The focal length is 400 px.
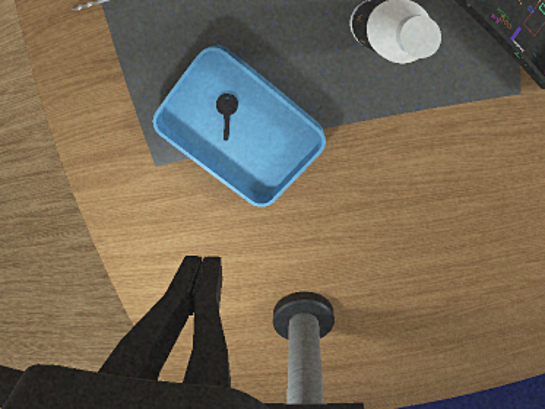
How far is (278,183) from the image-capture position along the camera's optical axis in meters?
0.48

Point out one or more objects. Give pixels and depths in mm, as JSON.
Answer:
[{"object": "tray", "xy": [254, 127], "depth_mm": 446}, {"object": "bottle", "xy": [389, 31], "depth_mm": 269}, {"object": "key", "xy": [227, 110], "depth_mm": 434}]

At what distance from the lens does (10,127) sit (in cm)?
130.2

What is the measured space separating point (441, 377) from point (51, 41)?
0.82 m

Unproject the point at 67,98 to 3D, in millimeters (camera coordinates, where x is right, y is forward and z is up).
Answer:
(-250, 437, 128)

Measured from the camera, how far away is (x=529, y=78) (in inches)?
15.75

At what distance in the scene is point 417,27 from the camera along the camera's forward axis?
24.2 centimetres

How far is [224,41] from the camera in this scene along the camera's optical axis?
40.3 centimetres

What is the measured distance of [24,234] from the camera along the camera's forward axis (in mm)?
1536

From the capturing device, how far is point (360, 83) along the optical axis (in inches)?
16.52

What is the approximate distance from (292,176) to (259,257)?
13.8 cm

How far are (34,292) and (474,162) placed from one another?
6.387 ft

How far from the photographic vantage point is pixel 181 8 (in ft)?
1.27

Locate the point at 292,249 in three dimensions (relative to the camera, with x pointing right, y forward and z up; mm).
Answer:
(27, 527, -59)
